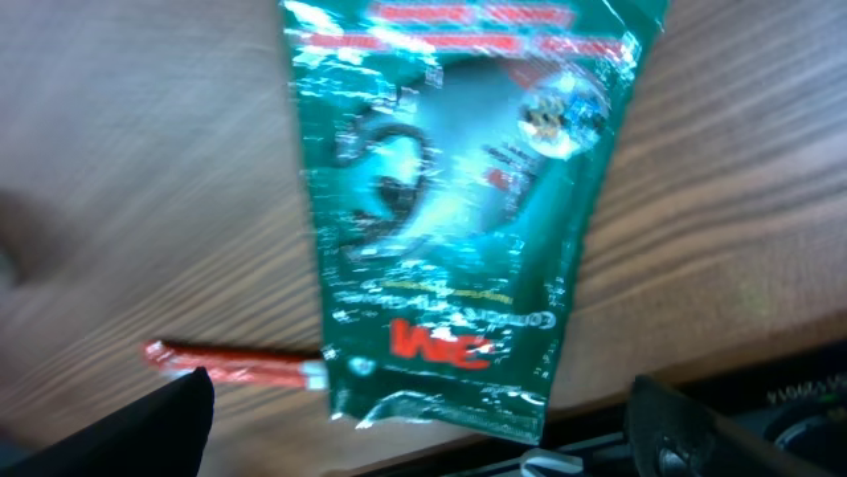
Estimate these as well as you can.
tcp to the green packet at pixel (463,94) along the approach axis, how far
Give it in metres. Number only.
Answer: 0.101
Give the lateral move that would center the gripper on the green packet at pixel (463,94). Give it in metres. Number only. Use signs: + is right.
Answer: +0.017
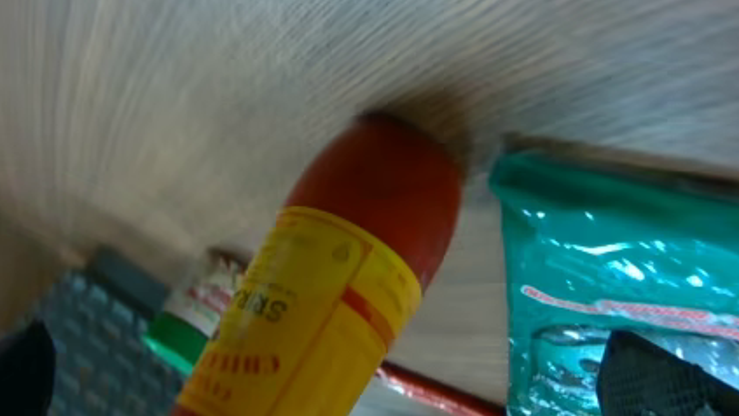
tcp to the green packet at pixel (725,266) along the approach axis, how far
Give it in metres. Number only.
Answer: 0.063
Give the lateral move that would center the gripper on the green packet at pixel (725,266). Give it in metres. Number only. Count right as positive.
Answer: +0.116
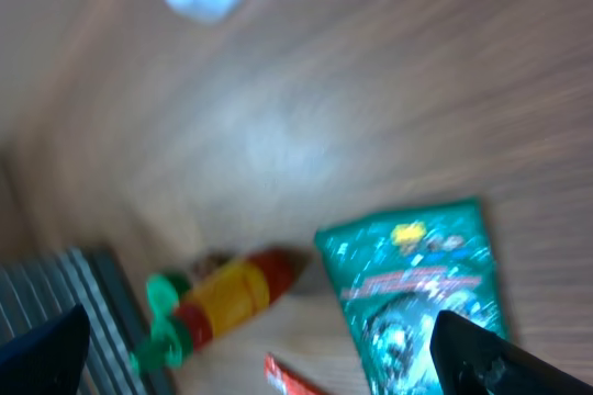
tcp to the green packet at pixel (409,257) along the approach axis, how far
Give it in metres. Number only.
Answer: 0.170
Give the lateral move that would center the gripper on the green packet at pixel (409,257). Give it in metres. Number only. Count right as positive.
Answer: +0.119
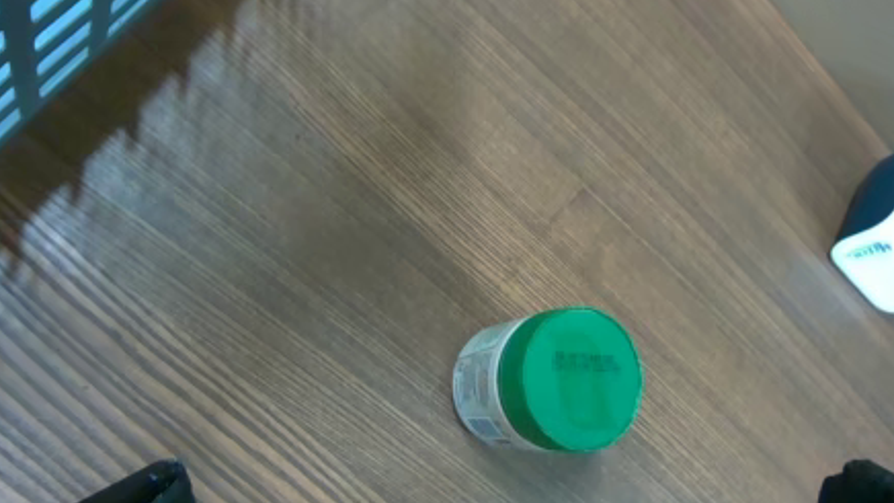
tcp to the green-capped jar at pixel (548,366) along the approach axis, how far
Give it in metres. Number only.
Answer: 0.175
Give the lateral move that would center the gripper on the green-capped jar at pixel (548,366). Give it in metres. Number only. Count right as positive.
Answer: +0.013
